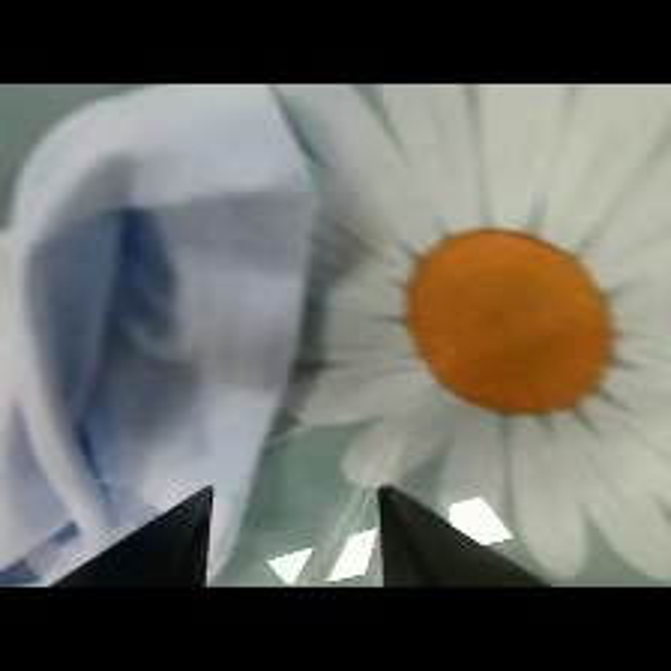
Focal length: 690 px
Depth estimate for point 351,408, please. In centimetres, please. Around 17.6 centimetres.
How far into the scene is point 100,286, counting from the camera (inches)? Around 7.3 inches.
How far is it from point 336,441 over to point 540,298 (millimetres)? Around 69 millimetres.
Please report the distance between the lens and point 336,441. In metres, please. Around 0.185 metres.
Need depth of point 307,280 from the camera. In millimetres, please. Around 160 millimetres.
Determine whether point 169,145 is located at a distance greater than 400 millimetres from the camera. No.
